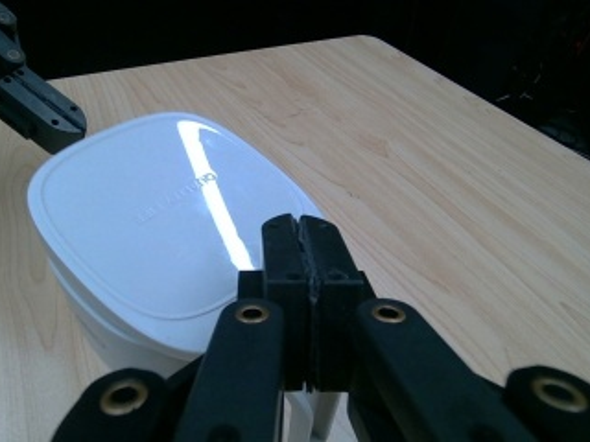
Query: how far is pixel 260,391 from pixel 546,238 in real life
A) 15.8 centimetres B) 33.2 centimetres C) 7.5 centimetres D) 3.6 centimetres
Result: B) 33.2 centimetres
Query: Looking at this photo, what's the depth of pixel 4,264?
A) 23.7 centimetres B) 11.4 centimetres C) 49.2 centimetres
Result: A) 23.7 centimetres
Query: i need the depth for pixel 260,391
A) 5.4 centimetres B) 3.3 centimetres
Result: A) 5.4 centimetres
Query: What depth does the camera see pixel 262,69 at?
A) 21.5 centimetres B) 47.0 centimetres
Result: B) 47.0 centimetres
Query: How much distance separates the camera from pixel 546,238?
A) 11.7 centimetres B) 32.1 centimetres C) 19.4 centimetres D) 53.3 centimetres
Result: B) 32.1 centimetres
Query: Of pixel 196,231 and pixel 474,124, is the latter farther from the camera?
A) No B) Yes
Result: B) Yes
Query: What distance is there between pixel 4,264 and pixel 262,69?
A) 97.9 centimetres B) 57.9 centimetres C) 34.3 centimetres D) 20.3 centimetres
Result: C) 34.3 centimetres
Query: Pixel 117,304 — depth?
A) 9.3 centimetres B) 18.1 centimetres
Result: A) 9.3 centimetres
